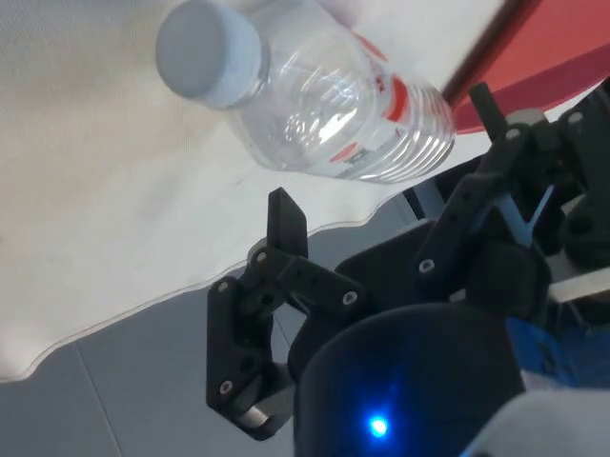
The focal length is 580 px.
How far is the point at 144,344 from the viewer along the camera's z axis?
1173 mm

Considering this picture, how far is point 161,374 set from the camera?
1.152m

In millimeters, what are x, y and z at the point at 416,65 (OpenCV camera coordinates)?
(71, -112, 376)

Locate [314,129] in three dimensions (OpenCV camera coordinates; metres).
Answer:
(0.003, -0.043, 0.225)

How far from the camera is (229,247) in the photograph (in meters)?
0.574

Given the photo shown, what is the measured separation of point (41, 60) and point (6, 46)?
15 millimetres

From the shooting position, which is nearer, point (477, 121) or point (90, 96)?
point (90, 96)

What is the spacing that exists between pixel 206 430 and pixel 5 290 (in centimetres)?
79.2

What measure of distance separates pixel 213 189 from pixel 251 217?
0.111m

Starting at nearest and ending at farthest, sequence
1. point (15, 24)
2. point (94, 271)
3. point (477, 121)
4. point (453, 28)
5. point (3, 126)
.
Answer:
1. point (15, 24)
2. point (3, 126)
3. point (453, 28)
4. point (94, 271)
5. point (477, 121)

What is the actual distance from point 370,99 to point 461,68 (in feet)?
0.708

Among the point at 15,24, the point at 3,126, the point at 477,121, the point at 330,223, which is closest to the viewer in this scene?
the point at 15,24

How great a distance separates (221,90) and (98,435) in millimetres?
1078

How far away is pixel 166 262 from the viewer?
51.9cm

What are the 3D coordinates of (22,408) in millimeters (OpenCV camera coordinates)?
(-547, 327, 1123)

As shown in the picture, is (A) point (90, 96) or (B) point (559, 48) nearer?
(A) point (90, 96)

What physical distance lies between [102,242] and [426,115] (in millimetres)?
237

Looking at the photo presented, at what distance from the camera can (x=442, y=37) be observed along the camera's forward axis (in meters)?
0.355

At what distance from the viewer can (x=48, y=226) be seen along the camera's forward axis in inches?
13.27

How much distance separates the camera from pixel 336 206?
623 millimetres

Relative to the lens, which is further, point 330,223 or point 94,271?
point 330,223

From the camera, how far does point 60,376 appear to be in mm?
1146

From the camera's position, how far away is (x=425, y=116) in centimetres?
29.6
